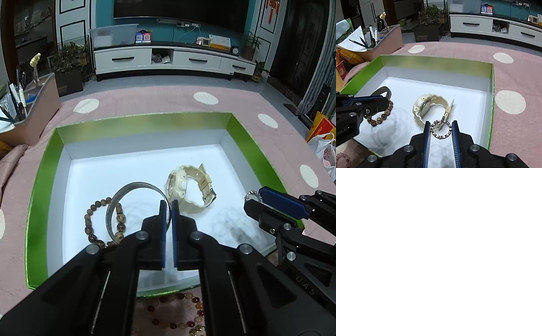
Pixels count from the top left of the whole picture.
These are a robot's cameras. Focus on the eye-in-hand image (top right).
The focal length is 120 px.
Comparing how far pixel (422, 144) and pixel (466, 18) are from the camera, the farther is pixel (466, 18).
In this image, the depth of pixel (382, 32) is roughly 18.0 inches.
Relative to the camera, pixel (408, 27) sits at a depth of 107.3 inches.
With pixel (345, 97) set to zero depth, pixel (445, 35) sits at 69.3 inches.
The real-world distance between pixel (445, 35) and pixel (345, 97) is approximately 76.4 inches.
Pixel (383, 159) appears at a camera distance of 2.6 inches.
